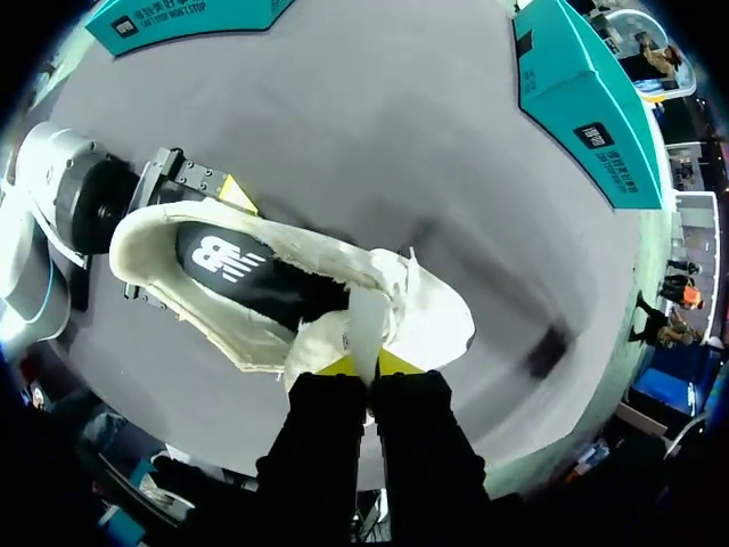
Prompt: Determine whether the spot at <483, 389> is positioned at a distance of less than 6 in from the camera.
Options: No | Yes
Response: No

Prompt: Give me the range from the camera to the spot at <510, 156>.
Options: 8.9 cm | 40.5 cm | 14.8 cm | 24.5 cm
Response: 24.5 cm

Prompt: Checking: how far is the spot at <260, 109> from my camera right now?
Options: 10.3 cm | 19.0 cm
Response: 19.0 cm

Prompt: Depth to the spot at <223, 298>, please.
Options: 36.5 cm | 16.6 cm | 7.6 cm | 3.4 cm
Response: 16.6 cm

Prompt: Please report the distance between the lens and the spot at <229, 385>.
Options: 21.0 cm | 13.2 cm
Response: 21.0 cm

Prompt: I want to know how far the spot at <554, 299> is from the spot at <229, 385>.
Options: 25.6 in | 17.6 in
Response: 17.6 in

